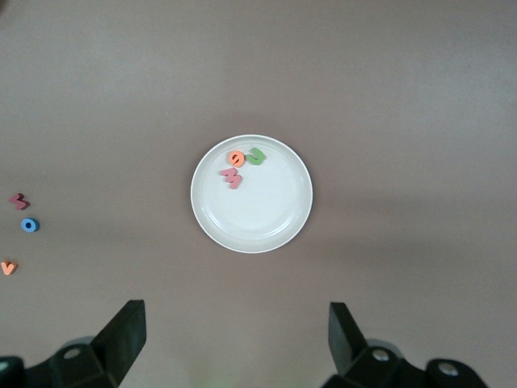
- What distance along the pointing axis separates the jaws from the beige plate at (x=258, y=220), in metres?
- 0.377 m.
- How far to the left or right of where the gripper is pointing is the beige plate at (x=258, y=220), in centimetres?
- Right by 1.2 cm.
